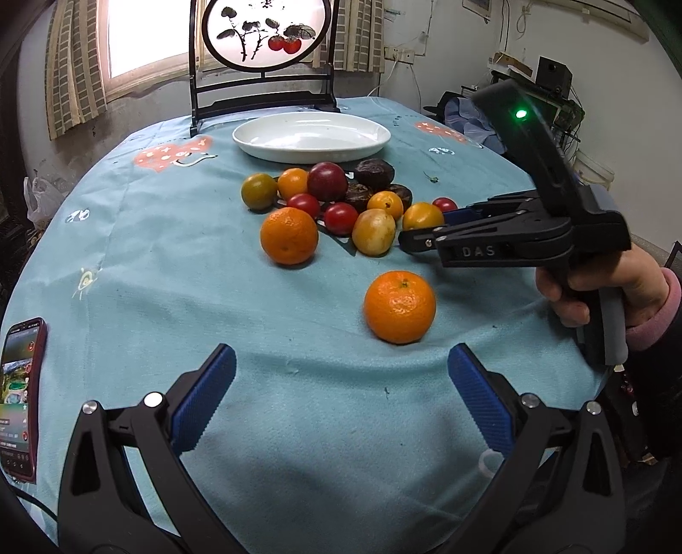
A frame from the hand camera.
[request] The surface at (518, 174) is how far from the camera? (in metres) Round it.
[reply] 0.42
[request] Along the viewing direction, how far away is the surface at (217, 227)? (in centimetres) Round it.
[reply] 23
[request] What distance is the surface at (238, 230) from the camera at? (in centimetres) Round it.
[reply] 23
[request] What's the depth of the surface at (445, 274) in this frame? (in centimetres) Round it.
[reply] 20
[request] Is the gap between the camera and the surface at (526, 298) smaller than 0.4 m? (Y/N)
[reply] Y
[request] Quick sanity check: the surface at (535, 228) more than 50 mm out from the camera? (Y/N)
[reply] Y
